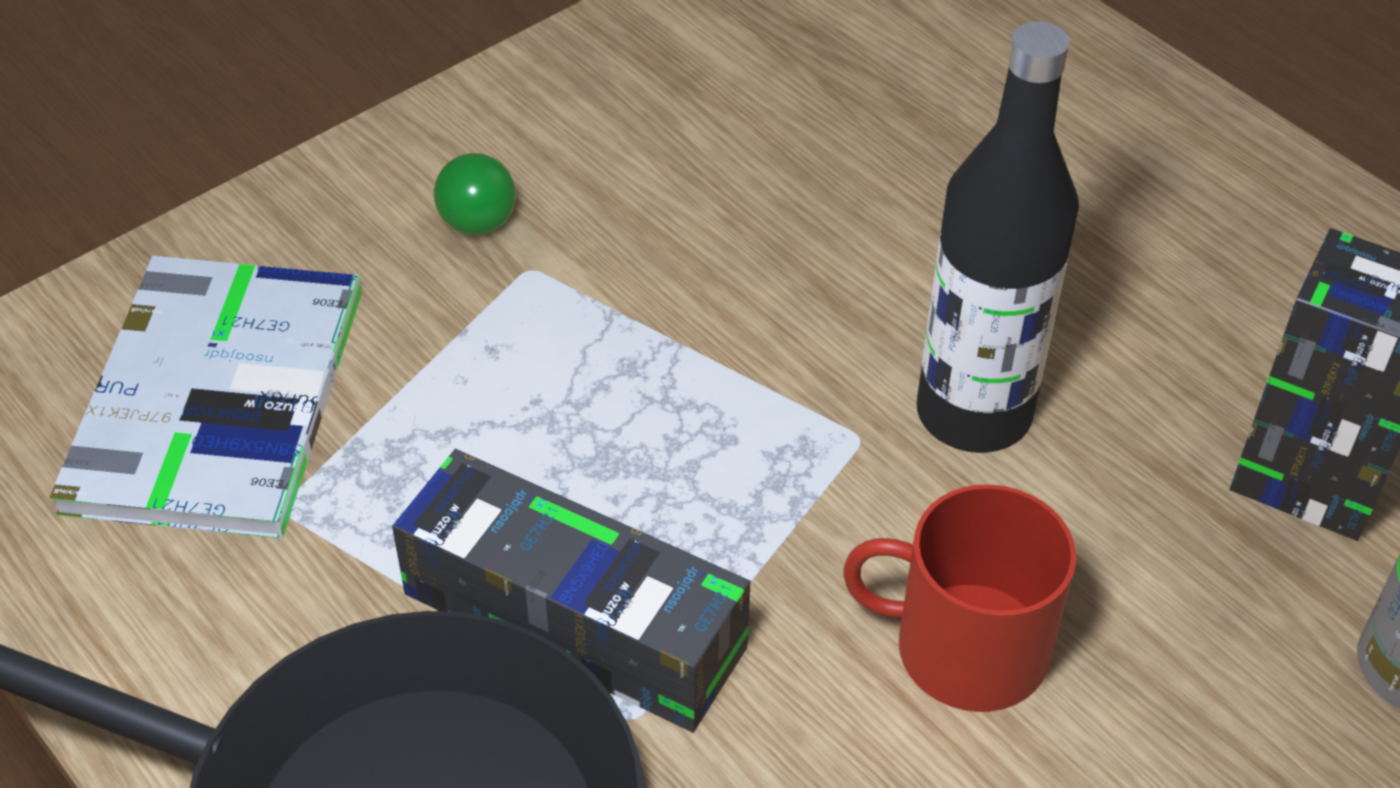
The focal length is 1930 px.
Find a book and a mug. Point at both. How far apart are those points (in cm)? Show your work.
Book: at (210, 398), depth ≈ 122.9 cm
Mug: at (984, 570), depth ≈ 114.3 cm
Offset in the image plane ≈ 49.0 cm
Depth offset = 122.9 − 114.3 = 8.6 cm
Straight-line distance = √(offset in the image plane² + depth offset²) = √(49.0² + 8.6²) = 49.7 cm
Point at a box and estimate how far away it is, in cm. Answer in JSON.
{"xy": [1331, 393], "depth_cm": 111.2}
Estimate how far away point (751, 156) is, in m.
1.407
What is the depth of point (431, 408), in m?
1.247
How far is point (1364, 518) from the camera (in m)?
1.167
